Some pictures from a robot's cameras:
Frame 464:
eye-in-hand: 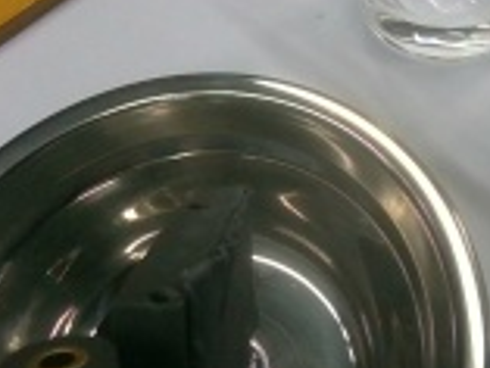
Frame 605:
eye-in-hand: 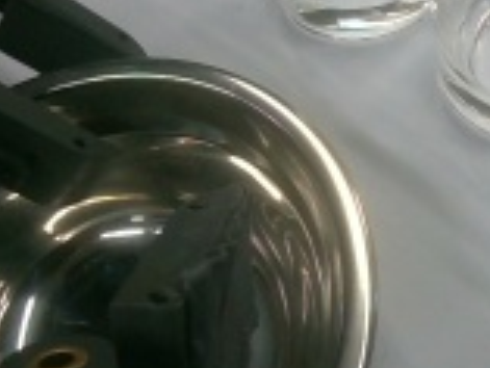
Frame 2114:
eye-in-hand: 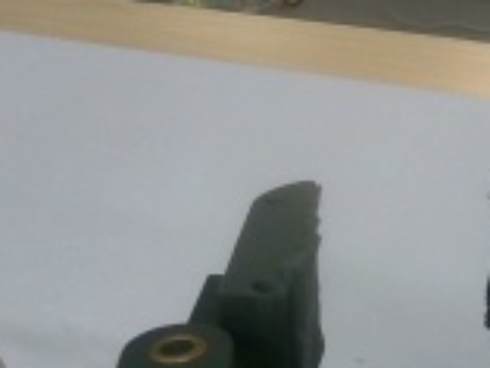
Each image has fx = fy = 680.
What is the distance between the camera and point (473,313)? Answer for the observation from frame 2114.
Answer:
25.8 centimetres
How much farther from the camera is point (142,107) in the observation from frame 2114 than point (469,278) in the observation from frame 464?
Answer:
27.2 centimetres
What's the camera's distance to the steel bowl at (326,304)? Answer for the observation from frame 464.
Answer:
18.3 centimetres
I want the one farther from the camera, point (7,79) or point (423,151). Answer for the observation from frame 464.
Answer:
Point (7,79)
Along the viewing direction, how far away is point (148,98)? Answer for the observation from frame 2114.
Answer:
41.2 centimetres
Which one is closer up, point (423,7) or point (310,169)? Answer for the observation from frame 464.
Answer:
Point (310,169)
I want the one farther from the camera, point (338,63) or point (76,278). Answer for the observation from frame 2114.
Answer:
Point (338,63)
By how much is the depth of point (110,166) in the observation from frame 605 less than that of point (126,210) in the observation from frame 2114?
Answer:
14.2 centimetres
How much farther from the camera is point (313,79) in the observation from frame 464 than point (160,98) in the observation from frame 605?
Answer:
3.9 centimetres
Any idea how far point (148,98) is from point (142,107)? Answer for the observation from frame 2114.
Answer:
0.9 centimetres
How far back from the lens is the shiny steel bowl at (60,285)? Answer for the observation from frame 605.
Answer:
20.5 centimetres
